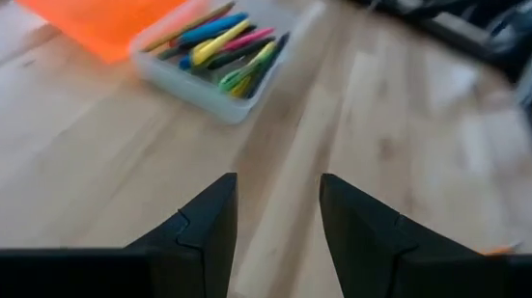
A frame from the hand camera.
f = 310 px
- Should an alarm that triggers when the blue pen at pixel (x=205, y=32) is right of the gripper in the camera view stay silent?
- yes
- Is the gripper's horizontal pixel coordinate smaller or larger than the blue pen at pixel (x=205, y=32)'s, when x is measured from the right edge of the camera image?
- smaller
